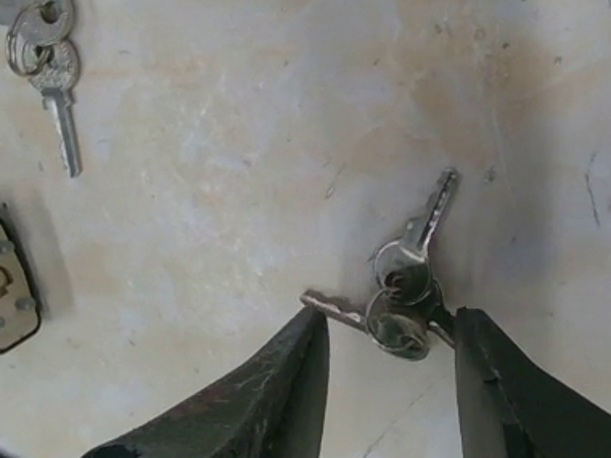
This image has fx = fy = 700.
**Estimate the distance between the camera and the surface at (x=159, y=314).**
I'd say 18.6cm.

**How far is the surface at (x=205, y=235) from where the picture was taken?**
Approximately 17.4cm.

**In this picture, how far from the camera is the surface at (x=280, y=97)?**
That's 15.6cm.

